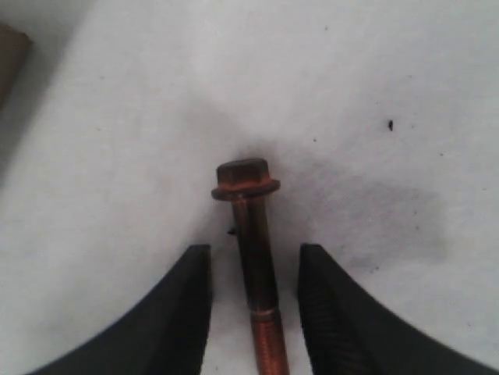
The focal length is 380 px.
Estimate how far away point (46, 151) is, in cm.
11.7
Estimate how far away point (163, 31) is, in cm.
11.6
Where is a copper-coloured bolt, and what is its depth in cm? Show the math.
Location: (249, 235)
Edges: (244, 159), (252, 338)
Apparent size = √((252 − 244)² + (338 − 159)²) = 179 px
Real size ≈ 5.4 cm
Distance = focal length × real size ÷ apparent size = 380 × 5.4 ÷ 179 = 11.5 cm
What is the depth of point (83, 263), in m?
0.120
